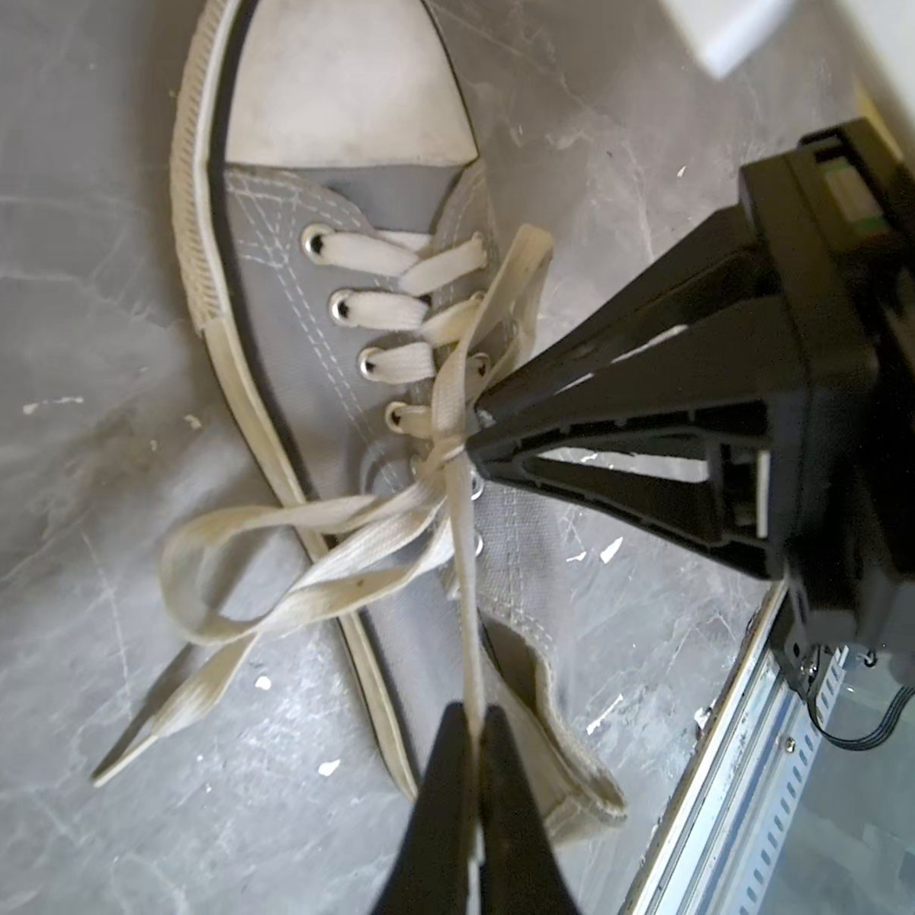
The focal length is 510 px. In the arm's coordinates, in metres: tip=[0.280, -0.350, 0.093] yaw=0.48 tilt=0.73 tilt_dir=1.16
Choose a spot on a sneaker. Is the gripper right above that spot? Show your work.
Sneaker: at (363, 306)
Going straight down, the gripper lands at: (343, 626)
Gap right in the picture ≈ 0.001 m
Gap up in the picture ≈ 0.083 m
Picture right, in the arm's axes = (cos(yaw), sin(yaw)) = (cos(0.48), sin(0.48)) = (0.887, 0.462)
Picture up, in the arm's axes = (-sin(yaw), cos(yaw)) = (-0.462, 0.887)
Move = gap right × picture right + gap up × picture up = 0.001 × (0.887, 0.462) + 0.083 × (-0.462, 0.887) = (-0.037, 0.074) m
New position = tip + move = (0.280, -0.350) + (-0.037, 0.074) = (0.243, -0.276) m
Distance to move = √((-0.037)² + 0.074²) = 0.083 m
Lined up (within 0.02 m)? 0.083 ≥ 0.02, so no
